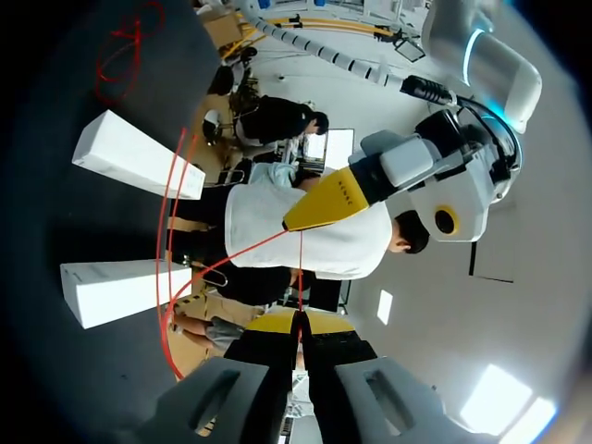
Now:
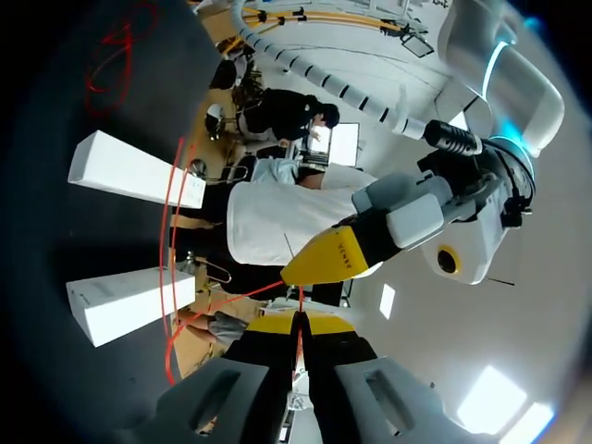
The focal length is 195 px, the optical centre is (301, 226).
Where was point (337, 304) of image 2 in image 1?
[334, 311]
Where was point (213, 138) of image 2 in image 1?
[210, 143]
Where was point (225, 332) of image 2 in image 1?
[222, 337]
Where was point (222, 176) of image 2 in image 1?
[219, 180]
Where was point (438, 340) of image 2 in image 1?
[438, 342]
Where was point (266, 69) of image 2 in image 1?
[263, 77]
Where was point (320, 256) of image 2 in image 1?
[321, 193]
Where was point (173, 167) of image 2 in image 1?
[175, 156]
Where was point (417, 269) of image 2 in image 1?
[414, 273]
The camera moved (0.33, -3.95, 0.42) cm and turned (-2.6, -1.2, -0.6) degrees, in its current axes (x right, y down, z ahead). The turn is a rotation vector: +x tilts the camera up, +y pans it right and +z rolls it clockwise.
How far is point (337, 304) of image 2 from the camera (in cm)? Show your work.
In image 1: (334, 311)
Lens distortion: too large to triangulate
Depth by eye ≈ 202.4 cm
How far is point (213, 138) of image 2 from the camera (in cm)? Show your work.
In image 1: (210, 143)
Lens distortion: too large to triangulate
Depth by eye ≈ 152.6 cm
